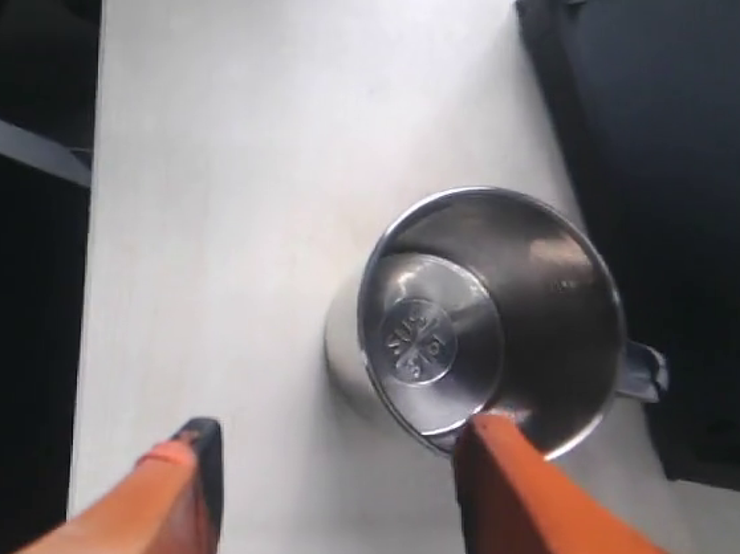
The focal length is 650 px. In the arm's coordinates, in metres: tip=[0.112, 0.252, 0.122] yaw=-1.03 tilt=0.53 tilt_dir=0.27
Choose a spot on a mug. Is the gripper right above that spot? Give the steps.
Mug: pixel (487, 320)
Where the gripper would land: (289, 426)
Gap right in the image ≈ 0.076 m
Gap up in the image ≈ 0.043 m
Image right, in the arm's axes = (cos(yaw), sin(yaw)) = (cos(-1.03), sin(-1.03)) = (0.515, -0.857)
Image up, in the arm's axes = (-sin(yaw), cos(yaw)) = (0.857, 0.515)
Move = gap right × image right + gap up × image up = 0.076 × (0.515, -0.857) + 0.043 × (0.857, 0.515) = (0.076, -0.043) m
Target = tip + move = (0.112, 0.252) + (0.076, -0.043) = (0.188, 0.209) m
Distance to move = √(0.076² + (-0.043)²) = 0.087 m
Lined up (within 0.02 m)? 0.087 ≥ 0.02, so no
